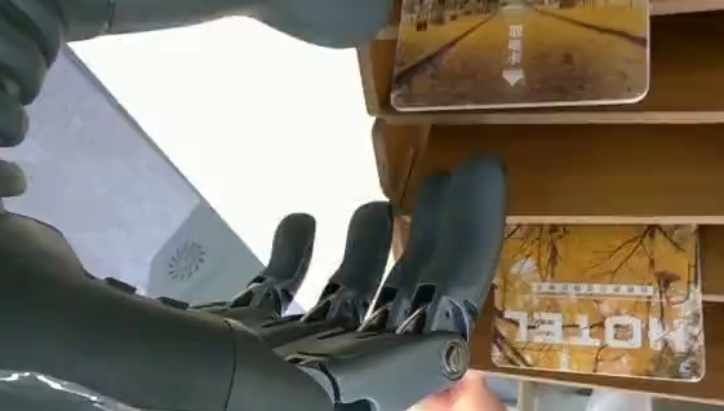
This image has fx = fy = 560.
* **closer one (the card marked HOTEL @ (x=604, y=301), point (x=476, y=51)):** Point (x=476, y=51).
